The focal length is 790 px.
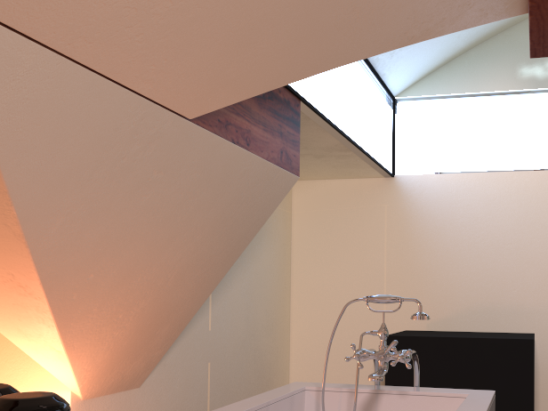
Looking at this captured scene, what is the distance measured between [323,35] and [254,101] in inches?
28.4

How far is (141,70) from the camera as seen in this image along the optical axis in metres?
2.10

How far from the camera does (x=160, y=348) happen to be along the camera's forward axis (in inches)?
144

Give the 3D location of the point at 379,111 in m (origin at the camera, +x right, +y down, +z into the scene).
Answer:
(0.76, -0.67, 5.73)

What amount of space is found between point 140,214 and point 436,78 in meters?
3.86

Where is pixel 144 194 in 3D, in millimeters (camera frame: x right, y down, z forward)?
(-418, -34, 2581)

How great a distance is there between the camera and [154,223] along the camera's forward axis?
2.77m

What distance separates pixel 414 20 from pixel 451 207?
131 inches

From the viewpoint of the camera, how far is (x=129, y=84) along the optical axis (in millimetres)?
2134

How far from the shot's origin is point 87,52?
6.26 feet

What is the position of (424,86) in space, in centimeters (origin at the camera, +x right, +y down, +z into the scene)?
(114, -89, 601)

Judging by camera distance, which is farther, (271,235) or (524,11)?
(271,235)

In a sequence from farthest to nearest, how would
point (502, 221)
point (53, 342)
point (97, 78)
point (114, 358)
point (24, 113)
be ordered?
1. point (502, 221)
2. point (114, 358)
3. point (53, 342)
4. point (97, 78)
5. point (24, 113)

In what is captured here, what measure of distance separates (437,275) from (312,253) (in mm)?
973

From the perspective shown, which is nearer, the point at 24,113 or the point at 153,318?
the point at 24,113

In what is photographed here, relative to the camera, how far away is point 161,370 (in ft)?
13.1

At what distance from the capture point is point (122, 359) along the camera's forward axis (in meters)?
3.37

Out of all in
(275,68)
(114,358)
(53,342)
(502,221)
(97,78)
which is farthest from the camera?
(502,221)

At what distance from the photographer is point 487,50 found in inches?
233

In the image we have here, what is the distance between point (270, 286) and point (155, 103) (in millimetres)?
3489

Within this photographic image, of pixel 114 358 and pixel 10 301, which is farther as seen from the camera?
pixel 114 358

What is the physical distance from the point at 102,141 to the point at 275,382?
3.84 metres

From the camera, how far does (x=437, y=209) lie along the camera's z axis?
19.1ft
